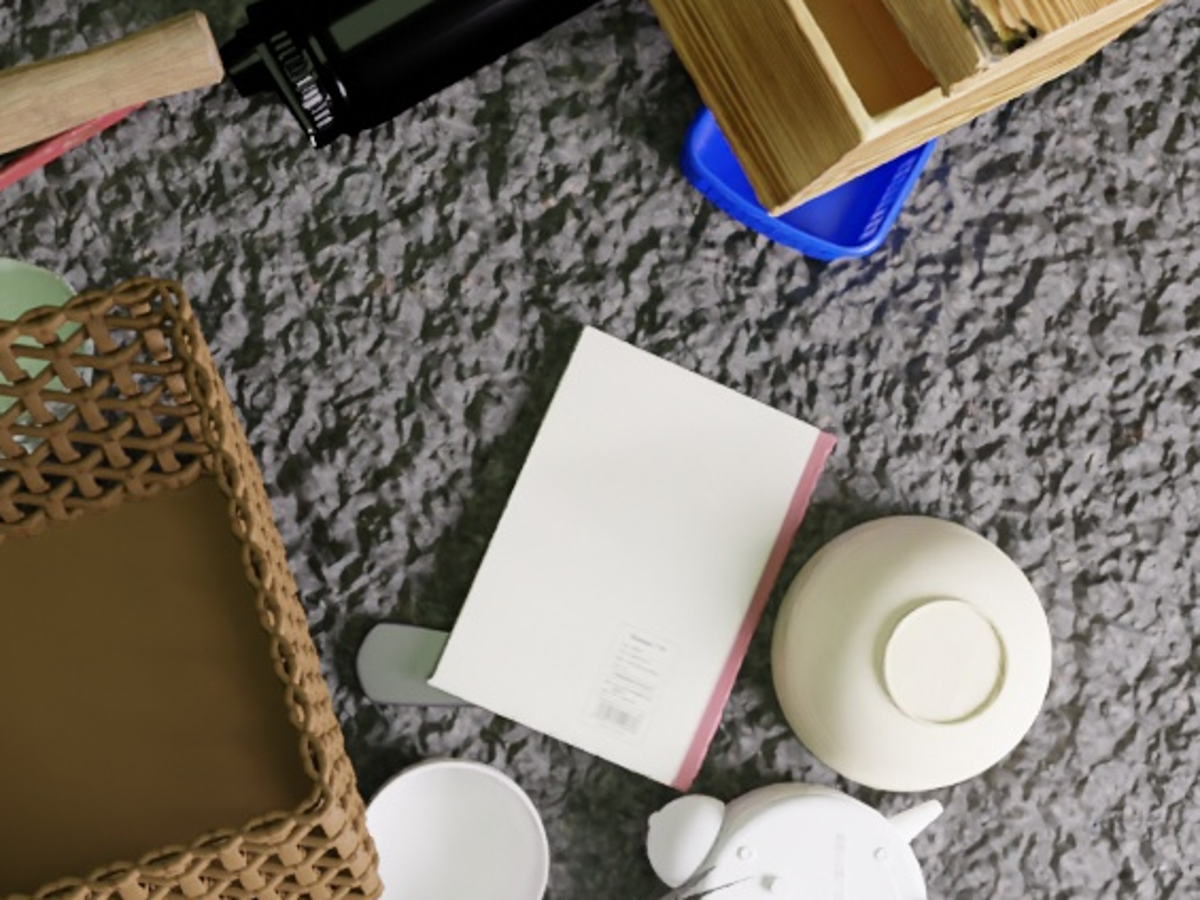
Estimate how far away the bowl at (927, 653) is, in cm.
102.6
